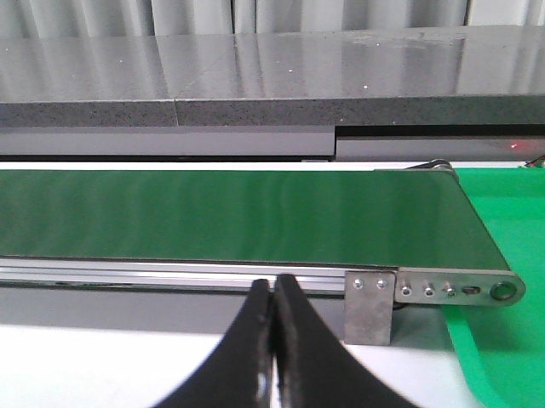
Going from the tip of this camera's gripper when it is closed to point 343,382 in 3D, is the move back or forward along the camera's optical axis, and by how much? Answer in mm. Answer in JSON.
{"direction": "back", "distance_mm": 50}

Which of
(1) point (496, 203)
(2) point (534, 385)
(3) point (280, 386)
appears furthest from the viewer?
(1) point (496, 203)

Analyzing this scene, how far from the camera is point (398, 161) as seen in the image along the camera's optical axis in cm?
60.4

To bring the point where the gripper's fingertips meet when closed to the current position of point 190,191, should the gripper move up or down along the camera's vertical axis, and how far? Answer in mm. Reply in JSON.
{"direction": "up", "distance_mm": 34}

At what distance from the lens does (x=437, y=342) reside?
31.7 centimetres

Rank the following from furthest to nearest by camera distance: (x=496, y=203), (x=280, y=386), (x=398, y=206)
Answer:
(x=496, y=203) → (x=398, y=206) → (x=280, y=386)

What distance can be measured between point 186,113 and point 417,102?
31.0 centimetres

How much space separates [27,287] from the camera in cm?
38.8

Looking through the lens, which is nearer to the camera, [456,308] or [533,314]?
[456,308]

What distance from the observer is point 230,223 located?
34.5 cm

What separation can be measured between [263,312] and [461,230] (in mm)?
273

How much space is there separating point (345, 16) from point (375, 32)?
0.365ft

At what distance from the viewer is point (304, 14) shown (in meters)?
1.139

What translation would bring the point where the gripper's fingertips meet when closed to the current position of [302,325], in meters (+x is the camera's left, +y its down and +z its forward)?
(-0.004, -0.005, -0.031)

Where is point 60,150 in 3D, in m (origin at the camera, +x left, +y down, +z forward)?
(0.321, -0.068, 0.647)

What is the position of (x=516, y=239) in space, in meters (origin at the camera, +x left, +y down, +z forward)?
(-0.246, 0.045, 0.422)

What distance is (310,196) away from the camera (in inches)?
14.91

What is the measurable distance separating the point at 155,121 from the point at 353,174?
316mm

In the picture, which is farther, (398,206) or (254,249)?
(398,206)

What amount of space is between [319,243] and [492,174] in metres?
0.283

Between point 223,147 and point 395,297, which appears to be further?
point 223,147

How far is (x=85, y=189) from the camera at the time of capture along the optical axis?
1.349ft

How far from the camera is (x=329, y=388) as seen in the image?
0.212ft

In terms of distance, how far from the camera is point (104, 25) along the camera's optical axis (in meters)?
1.189

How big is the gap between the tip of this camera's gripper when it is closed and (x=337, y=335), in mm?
230

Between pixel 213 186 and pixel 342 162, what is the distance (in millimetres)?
263

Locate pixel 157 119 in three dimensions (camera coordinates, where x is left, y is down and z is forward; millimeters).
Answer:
(158, -106, 593)
